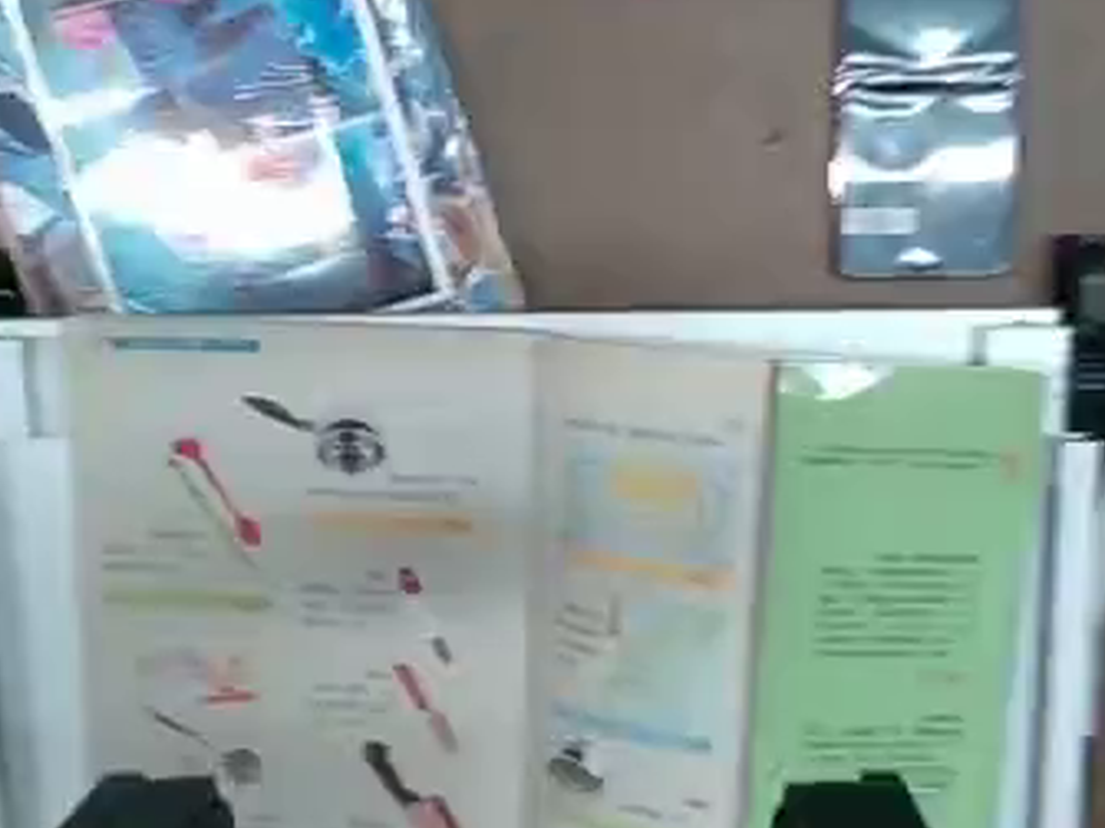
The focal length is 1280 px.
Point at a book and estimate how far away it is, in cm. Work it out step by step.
Position in the image: (499, 615)
Edge pixels: (76, 650), (1004, 722)
Size in pixels = √((1004 - 76)² + (722 - 650)²) = 931 px
Physical size ≈ 33.0 cm
Depth = focal length × physical size / size in pixels = 1280 × 33.0 / 931 = 45.4 cm
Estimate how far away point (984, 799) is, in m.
0.426
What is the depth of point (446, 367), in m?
0.440
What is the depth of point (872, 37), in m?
0.531
